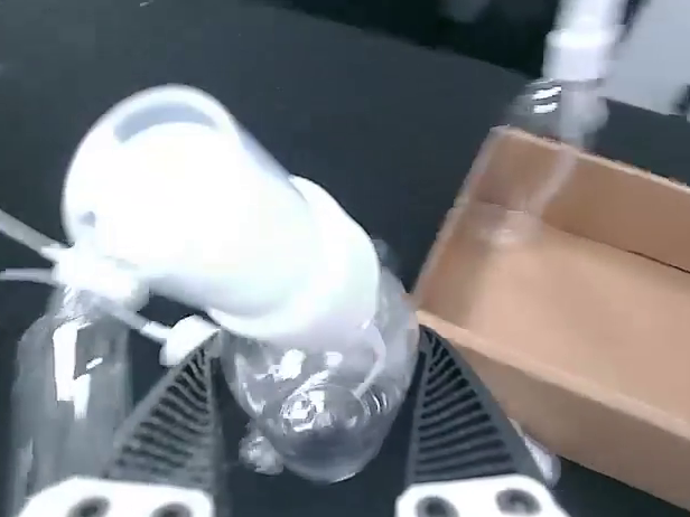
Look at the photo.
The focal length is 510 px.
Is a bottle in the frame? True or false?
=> true
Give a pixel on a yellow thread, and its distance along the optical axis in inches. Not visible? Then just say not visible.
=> not visible
